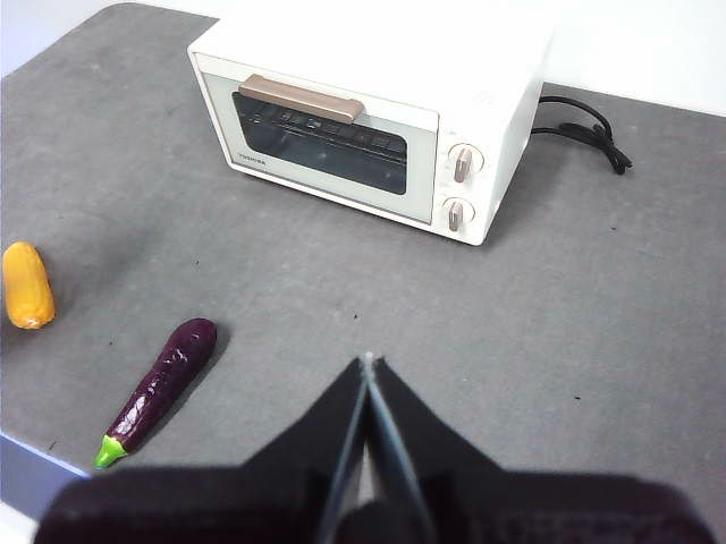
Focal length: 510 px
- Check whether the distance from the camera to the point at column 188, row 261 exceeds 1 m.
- no
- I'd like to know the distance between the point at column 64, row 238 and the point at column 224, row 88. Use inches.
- Approximately 11.5 in.
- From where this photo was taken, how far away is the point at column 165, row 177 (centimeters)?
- 73.6 cm from the camera.
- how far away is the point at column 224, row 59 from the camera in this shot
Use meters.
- The camera is 0.562 m from the point at column 224, row 59.
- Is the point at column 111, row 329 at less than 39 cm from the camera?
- no
